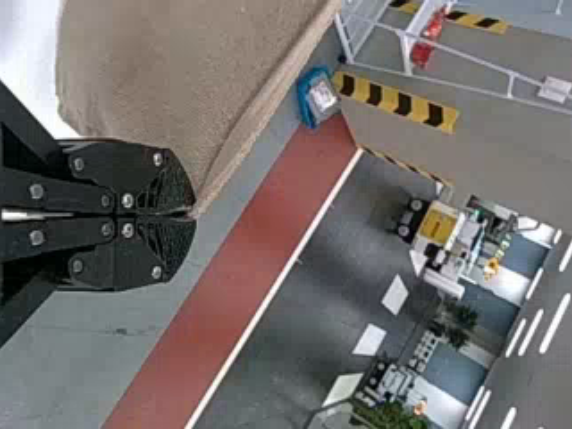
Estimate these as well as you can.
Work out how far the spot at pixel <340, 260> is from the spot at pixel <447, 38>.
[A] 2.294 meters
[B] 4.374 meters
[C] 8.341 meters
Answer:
A
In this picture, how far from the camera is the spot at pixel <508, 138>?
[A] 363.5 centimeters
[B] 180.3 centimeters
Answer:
B
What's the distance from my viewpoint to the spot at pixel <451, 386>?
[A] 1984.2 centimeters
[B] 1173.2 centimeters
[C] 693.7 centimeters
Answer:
B
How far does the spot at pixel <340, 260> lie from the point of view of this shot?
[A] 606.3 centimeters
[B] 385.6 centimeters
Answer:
B
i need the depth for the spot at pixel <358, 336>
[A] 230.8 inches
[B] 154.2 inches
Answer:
A
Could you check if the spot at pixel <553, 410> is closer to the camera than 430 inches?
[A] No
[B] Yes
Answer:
B
